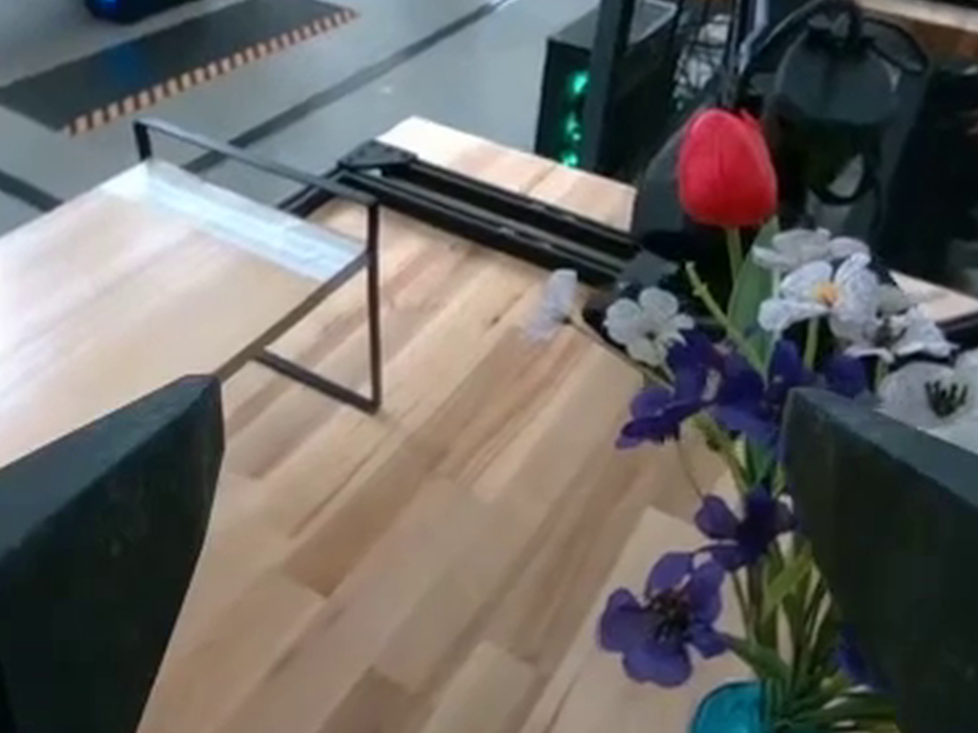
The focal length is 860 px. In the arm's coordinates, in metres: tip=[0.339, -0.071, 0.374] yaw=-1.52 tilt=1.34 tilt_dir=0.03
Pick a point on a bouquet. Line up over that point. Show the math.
Bouquet: at (810, 325)
Where the gripper would land: below the picture
Offset right in the picture: about 0.111 m
Offset up in the picture: about 0.132 m
Picture right, in the arm's axes = (cos(yaw), sin(yaw)) = (cos(-1.52), sin(-1.52)) = (0.051, -0.999)
Picture up, in the arm's axes = (-sin(yaw), cos(yaw)) = (0.999, 0.051)
Move = offset right * picture right + offset up * picture up = 0.111 * (0.051, -0.999) + 0.132 * (0.999, 0.051) = (0.138, -0.104) m
New position = tip + move = (0.339, -0.071) + (0.138, -0.104) = (0.477, -0.175) m
Distance to move = sqrt(0.138^2 + (-0.104)^2) = 0.173 m
Lined up to begin with (within 0.02 m)? 0.173 >= 0.02, so no
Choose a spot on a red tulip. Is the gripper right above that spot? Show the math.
Red tulip: at (728, 177)
Where the gripper would land: below the picture
Offset right in the picture: about 0.105 m
Offset up in the picture: about 0.213 m
Picture right, in the arm's axes = (cos(yaw), sin(yaw)) = (cos(-1.52), sin(-1.52)) = (0.051, -0.999)
Picture up, in the arm's axes = (-sin(yaw), cos(yaw)) = (0.999, 0.051)
Move = offset right * picture right + offset up * picture up = 0.105 * (0.051, -0.999) + 0.213 * (0.999, 0.051) = (0.218, -0.094) m
New position = tip + move = (0.339, -0.071) + (0.218, -0.094) = (0.557, -0.165) m
Distance to move = sqrt(0.218^2 + (-0.094)^2) = 0.237 m
Lined up (within 0.02 m)? 0.237 >= 0.02, so no
